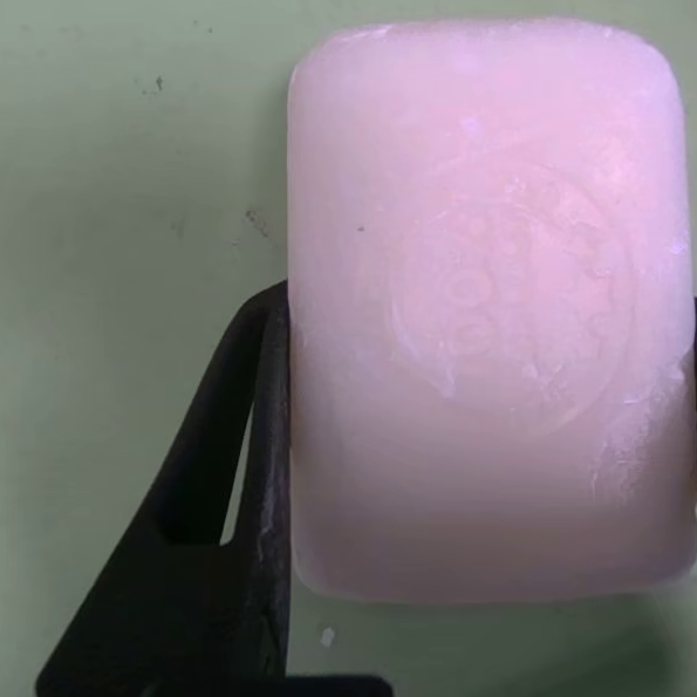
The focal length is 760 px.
- Measuring sideways from the pale pink soap bar, which edge of the frame, right or left, could a ruler reach only in the longest distance?
- Left.
- To move the pale pink soap bar away from the middle of the image, do I slide it right or left?
- Right.
